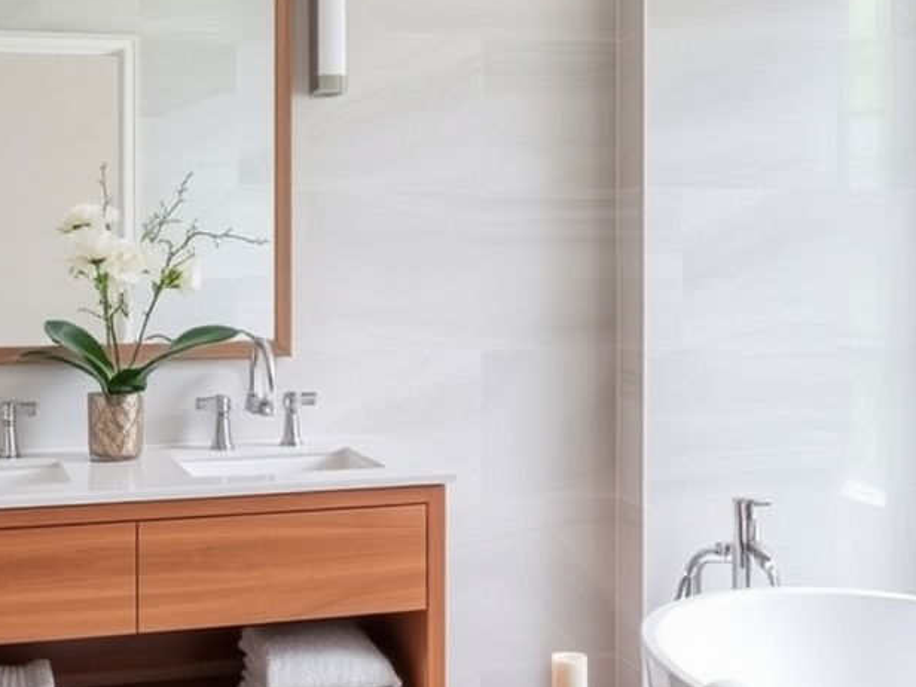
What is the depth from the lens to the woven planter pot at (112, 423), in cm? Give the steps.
Edge pixels: (117, 393), (116, 462)
True size parallel to the image plane ≈ 13.1 cm
Apparent size = sqrt((117 - 116)^2 + (462 - 393)^2) = 69 px
Focal length ≈ 1550 px
Distance = focal length * true size / apparent size = 1550 * 13.1 / 69 = 294.3 cm
